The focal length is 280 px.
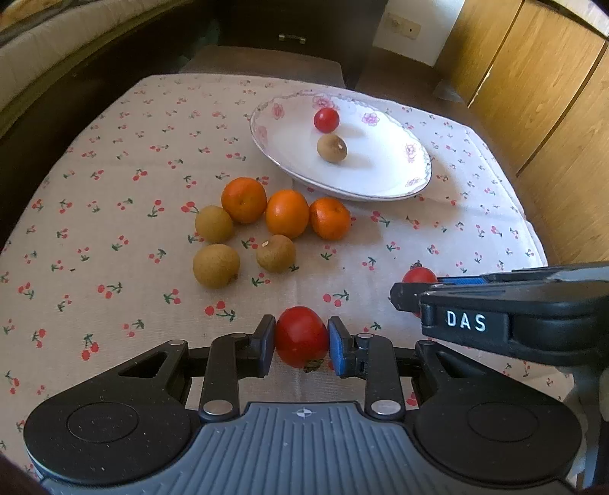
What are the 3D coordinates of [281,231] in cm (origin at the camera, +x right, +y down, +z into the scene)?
(-1.5, -1.8, 19.9)

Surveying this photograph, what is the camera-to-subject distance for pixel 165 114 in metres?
0.28

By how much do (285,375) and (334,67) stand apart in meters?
0.52

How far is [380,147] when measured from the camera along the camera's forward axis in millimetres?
296

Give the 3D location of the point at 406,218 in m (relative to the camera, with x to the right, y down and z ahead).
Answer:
(0.095, -0.036, 0.249)

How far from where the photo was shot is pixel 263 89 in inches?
13.51

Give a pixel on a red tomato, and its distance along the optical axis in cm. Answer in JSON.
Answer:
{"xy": [301, 335], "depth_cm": 13.6}

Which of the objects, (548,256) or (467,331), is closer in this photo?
(467,331)

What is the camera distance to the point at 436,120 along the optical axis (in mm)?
388

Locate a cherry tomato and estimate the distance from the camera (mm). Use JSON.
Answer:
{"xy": [326, 120], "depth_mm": 278}

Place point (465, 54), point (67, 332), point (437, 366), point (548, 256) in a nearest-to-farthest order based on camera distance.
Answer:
point (437, 366) < point (67, 332) < point (548, 256) < point (465, 54)

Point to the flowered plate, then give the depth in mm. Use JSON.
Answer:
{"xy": [381, 179], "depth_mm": 265}

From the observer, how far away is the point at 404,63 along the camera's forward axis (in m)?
1.09

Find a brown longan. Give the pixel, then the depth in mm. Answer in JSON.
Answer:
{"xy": [332, 149], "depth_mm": 248}

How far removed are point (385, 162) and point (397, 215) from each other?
0.07 metres

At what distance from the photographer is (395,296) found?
18.2cm

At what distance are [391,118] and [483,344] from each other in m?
0.29

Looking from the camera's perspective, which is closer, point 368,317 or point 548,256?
point 368,317

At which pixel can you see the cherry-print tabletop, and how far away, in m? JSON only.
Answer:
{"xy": [95, 213], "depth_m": 0.185}

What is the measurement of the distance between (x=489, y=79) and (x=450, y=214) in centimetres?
94.1

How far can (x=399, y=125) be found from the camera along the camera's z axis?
0.961ft

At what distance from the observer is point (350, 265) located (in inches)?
8.35
